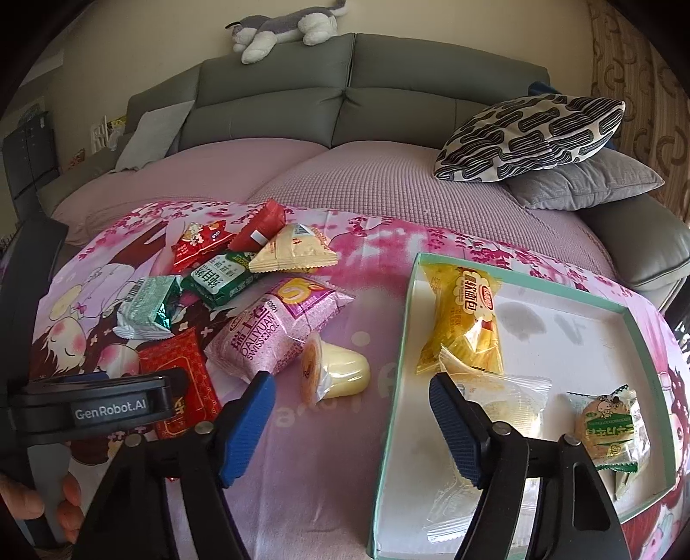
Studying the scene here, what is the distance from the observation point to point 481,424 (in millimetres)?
73

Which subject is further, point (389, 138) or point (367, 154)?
point (389, 138)

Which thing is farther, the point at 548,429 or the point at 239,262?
the point at 239,262

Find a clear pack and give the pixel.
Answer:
(509, 400)

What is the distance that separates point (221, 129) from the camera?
31.73 inches

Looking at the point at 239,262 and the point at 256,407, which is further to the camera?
the point at 239,262

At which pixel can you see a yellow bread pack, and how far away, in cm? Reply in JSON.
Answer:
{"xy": [466, 310], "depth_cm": 15.5}

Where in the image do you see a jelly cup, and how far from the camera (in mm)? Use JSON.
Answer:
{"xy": [332, 370], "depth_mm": 147}

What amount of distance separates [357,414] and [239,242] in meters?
0.180

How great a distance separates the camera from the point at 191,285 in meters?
0.218

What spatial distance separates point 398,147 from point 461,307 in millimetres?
667

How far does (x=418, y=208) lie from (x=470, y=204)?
0.301 feet

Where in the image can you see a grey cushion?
(581, 181)

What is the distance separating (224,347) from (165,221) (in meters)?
0.300

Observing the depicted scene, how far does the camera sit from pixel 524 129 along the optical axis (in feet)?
1.013

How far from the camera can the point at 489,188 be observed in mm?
411

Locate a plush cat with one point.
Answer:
(284,30)

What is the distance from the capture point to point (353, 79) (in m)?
0.736

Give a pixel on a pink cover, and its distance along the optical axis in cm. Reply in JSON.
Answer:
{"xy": [354, 172], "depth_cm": 45.4}

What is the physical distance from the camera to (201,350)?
0.183 metres

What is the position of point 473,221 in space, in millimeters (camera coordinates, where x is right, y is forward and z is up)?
(183, 350, 123)

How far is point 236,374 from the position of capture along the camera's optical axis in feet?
0.503

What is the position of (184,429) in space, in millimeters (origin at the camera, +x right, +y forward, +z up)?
(-105, 130, -79)
